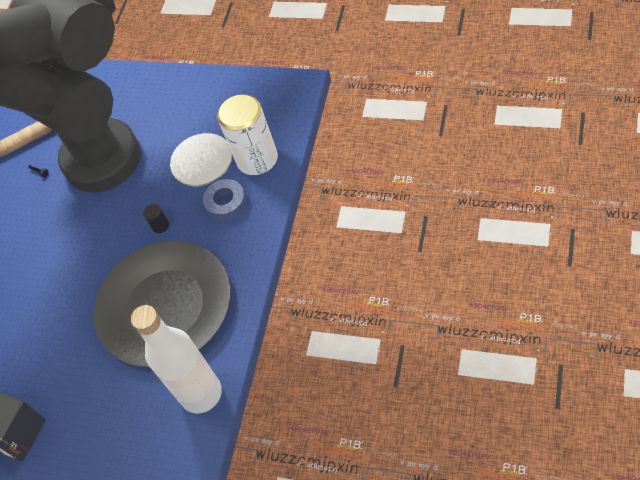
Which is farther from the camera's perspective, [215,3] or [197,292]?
[215,3]

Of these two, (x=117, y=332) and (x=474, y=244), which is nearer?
(x=117, y=332)

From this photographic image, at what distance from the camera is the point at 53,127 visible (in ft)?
4.335

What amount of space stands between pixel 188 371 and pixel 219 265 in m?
0.232

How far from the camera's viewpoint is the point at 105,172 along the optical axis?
142.6 cm

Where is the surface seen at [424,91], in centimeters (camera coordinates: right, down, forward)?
(29.2, -41.4, 254.5)

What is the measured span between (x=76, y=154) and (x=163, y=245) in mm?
209

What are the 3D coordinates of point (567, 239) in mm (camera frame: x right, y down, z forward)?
(604, -1, 2227)

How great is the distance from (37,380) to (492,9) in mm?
1855

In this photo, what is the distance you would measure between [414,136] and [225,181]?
116.2cm

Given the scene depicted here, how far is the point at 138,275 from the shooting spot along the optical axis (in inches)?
53.06

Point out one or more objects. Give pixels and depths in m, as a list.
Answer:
- coaster (201, 159): 1.446 m
- cylinder (156, 218): 1.359 m

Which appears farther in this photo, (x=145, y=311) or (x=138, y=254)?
(x=138, y=254)

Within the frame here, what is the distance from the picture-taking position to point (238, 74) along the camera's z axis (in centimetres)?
153.3

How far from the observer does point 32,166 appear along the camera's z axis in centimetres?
149.3

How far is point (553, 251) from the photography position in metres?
2.217

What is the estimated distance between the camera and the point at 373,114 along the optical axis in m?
2.534

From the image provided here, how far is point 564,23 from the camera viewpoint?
258.5 centimetres
